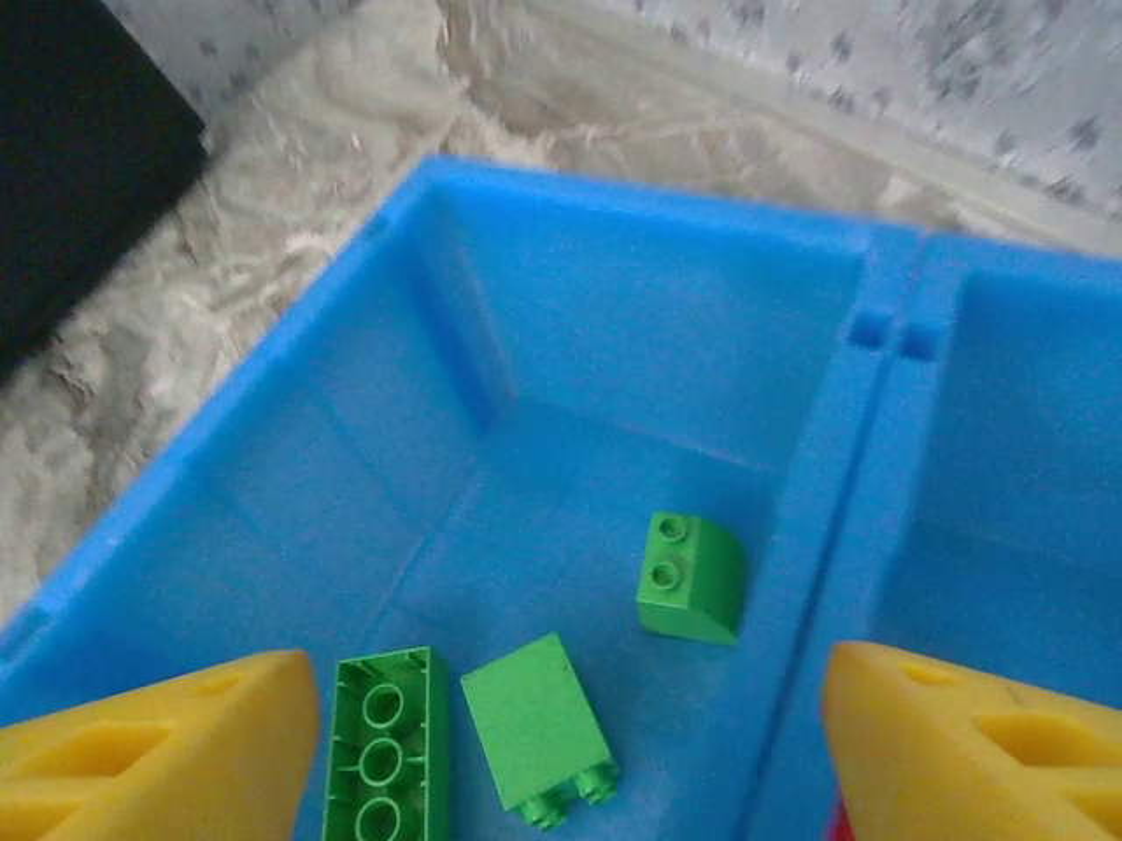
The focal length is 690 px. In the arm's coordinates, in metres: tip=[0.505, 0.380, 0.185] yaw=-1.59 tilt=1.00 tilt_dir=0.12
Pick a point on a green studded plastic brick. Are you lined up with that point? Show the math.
Green studded plastic brick: pixel (691, 596)
Spot straight below the gripper: (669, 763)
Error right in the image ≈ 0.013 m
Error up in the image ≈ 0.043 m
Image right, in the arm's axes = (cos(yaw), sin(yaw)) = (cos(-1.59), sin(-1.59)) = (-0.019, -1.000)
Image up, in the arm's axes = (-sin(yaw), cos(yaw)) = (1.000, -0.019)
Move = error right * image right + error up * image up = 0.013 * (-0.019, -1.000) + 0.043 * (1.000, -0.019) = (0.043, -0.014) m
Target = tip + move = (0.505, 0.380) + (0.043, -0.014) = (0.548, 0.366) m
Distance to move = sqrt(0.043^2 + (-0.014)^2) = 0.045 m
Lined up (within 0.02 m)? 0.045 >= 0.02, so no
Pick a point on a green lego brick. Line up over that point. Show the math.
Green lego brick: pixel (547, 752)
Spot straight below the gripper: (669, 763)
Error right in the image ≈ -0.029 m
Error up in the image ≈ 0.000 m
Image right, in the arm's axes = (cos(yaw), sin(yaw)) = (cos(-1.59), sin(-1.59)) = (-0.019, -1.000)
Image up, in the arm's axes = (-sin(yaw), cos(yaw)) = (1.000, -0.019)
Move = error right * image right + error up * image up = -0.029 * (-0.019, -1.000) + 0.000 * (1.000, -0.019) = (0.001, 0.029) m
Target = tip + move = (0.505, 0.380) + (0.001, 0.029) = (0.506, 0.409) m
Distance to move = sqrt(0.001^2 + 0.029^2) = 0.029 m
Already lined up (within 0.02 m)? 0.029 >= 0.02, so no
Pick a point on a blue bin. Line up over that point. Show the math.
Blue bin: pixel (532, 363)
Spot straight below the gripper: (669, 763)
Error right in the image ≈ -0.038 m
Error up in the image ≈ 0.139 m
Image right, in the arm's axes = (cos(yaw), sin(yaw)) = (cos(-1.59), sin(-1.59)) = (-0.019, -1.000)
Image up, in the arm's axes = (-sin(yaw), cos(yaw)) = (1.000, -0.019)
Move = error right * image right + error up * image up = -0.038 * (-0.019, -1.000) + 0.139 * (1.000, -0.019) = (0.140, 0.035) m
Target = tip + move = (0.505, 0.380) + (0.140, 0.035) = (0.645, 0.415) m
Distance to move = sqrt(0.140^2 + 0.035^2) = 0.144 m
Already lined up (within 0.02 m)? 0.144 >= 0.02, so no
